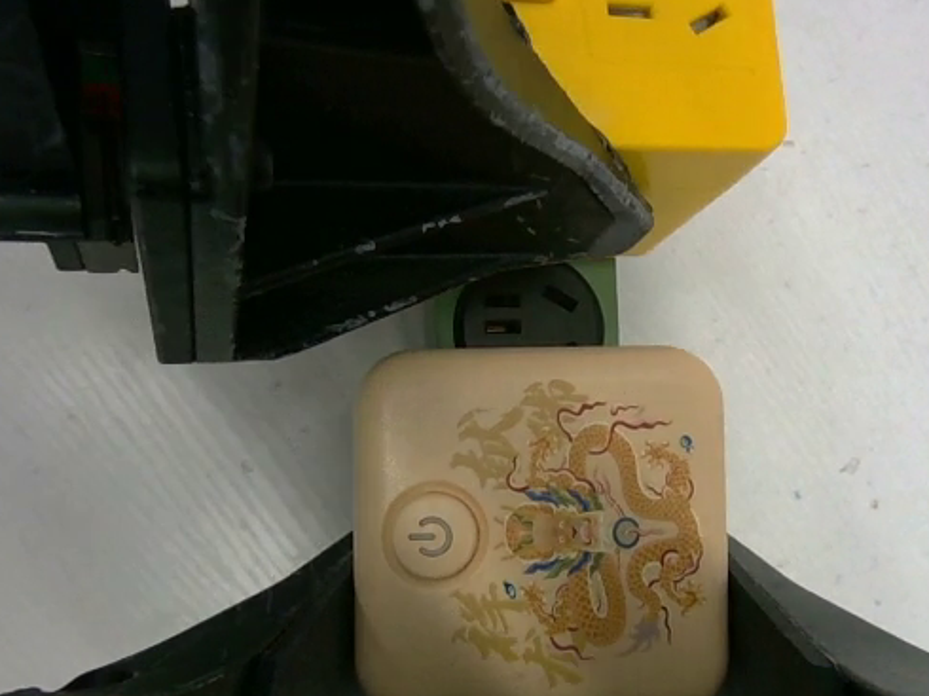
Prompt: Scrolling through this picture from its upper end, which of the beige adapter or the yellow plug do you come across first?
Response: The yellow plug

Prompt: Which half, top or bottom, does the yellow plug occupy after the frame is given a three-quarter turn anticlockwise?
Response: Bottom

